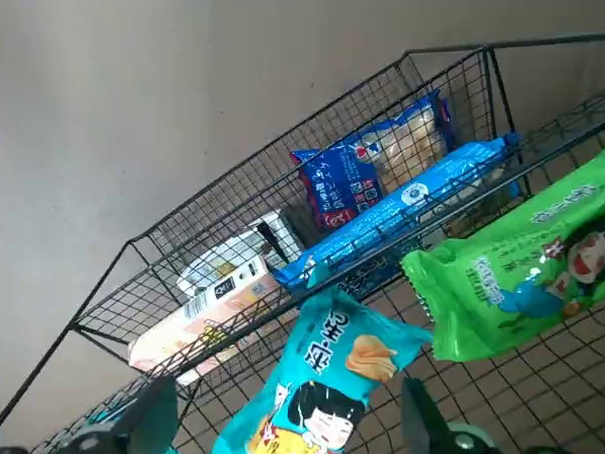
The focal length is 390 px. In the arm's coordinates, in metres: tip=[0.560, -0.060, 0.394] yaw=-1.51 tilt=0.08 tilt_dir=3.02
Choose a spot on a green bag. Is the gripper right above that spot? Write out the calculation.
Green bag: pixel (534, 265)
Going straight down, the gripper lands at: (291, 382)
Offset right in the image ~ 0.089 m
Offset up in the image ~ 0.049 m
Image right, in the arm's axes = (cos(yaw), sin(yaw)) = (cos(-1.51), sin(-1.51)) = (0.061, -0.998)
Image up, in the arm's axes = (-sin(yaw), cos(yaw)) = (0.998, 0.061)
Move = offset right * image right + offset up * image up = 0.089 * (0.061, -0.998) + 0.049 * (0.998, 0.061) = (0.054, -0.086) m
Target = tip + move = (0.560, -0.060) + (0.054, -0.086) = (0.614, -0.146) m
Distance to move = sqrt(0.054**2 + (-0.086)**2) = 0.102 m
Lined up (within 0.02 m)? 0.102 >= 0.02, so no
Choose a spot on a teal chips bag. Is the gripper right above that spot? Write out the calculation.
Teal chips bag: pixel (312, 390)
Going straight down, the gripper lands at: (291, 382)
Offset right in the image ~ 0.008 m
Offset up in the image ~ -0.001 m
Image right, in the arm's axes = (cos(yaw), sin(yaw)) = (cos(-1.51), sin(-1.51)) = (0.061, -0.998)
Image up, in the arm's axes = (-sin(yaw), cos(yaw)) = (0.998, 0.061)
Move = offset right * image right + offset up * image up = 0.008 * (0.061, -0.998) + (-0.001) * (0.998, 0.061) = (-0.001, -0.008) m
Target = tip + move = (0.560, -0.060) + (-0.001, -0.008) = (0.559, -0.068) m
Distance to move = sqrt((-0.001)**2 + (-0.008)**2) = 0.008 m
Lined up (within 0.02 m)? 0.008 < 0.02, so yes
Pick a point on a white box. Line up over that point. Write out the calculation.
White box: pixel (225, 280)
Going straight down, the gripper lands at: (291, 382)
Offset right in the image ~ -0.074 m
Offset up in the image ~ -0.015 m (measured parallel to the ground, though from here the point appears above the landing spot)
Image right, in the arm's axes = (cos(yaw), sin(yaw)) = (cos(-1.51), sin(-1.51)) = (0.061, -0.998)
Image up, in the arm's axes = (-sin(yaw), cos(yaw)) = (0.998, 0.061)
Move = offset right * image right + offset up * image up = -0.074 * (0.061, -0.998) + (-0.015) * (0.998, 0.061) = (-0.019, 0.073) m
Target = tip + move = (0.560, -0.060) + (-0.019, 0.073) = (0.541, 0.013) m
Distance to move = sqrt((-0.019)**2 + 0.073**2) = 0.075 m
Lined up already (within 0.02 m)? 0.075 >= 0.02, so no
